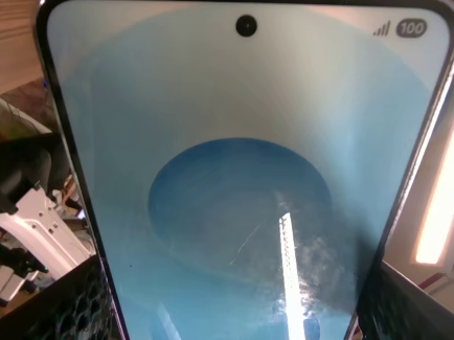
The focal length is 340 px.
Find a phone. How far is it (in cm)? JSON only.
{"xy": [249, 98], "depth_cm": 6.1}
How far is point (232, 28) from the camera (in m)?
0.055
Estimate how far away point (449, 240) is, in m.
1.771
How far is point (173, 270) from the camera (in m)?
0.084
